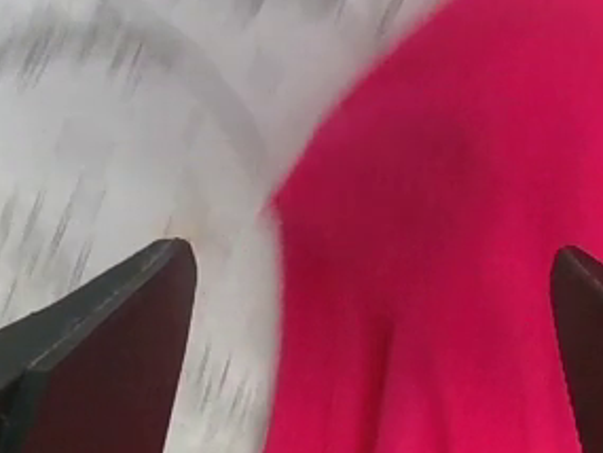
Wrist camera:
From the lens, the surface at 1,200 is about 19 cm away.
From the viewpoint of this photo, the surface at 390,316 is 19 cm away.
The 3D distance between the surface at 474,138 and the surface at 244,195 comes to 5 cm.
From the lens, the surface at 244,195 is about 18 cm away.
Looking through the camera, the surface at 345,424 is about 20 cm away.
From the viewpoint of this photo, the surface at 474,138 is 17 cm away.
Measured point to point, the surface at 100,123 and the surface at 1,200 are 3 cm apart.
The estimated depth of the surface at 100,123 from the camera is 18 cm.
